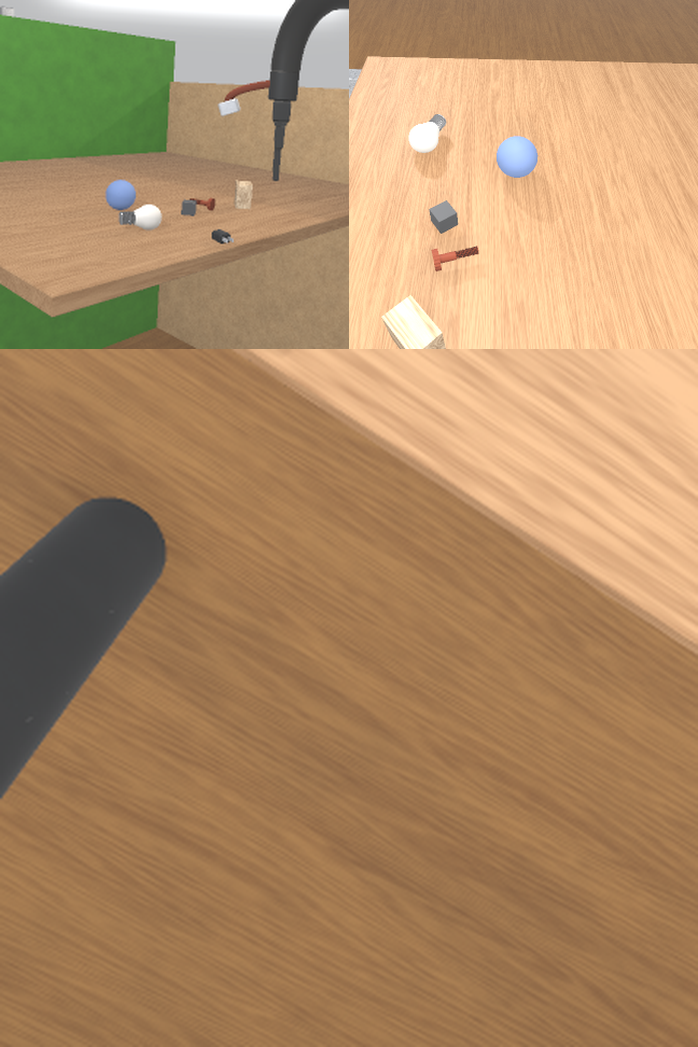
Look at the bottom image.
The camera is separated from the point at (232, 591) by 1113 mm.
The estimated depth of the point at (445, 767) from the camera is 1162 mm.
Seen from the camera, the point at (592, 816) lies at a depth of 1172 mm.
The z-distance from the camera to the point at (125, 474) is 1080 mm.
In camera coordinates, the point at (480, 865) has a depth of 1199 mm.
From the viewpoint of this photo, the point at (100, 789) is 1195 mm away.
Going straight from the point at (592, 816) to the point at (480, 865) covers 114 mm.
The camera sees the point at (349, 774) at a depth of 1172 mm.
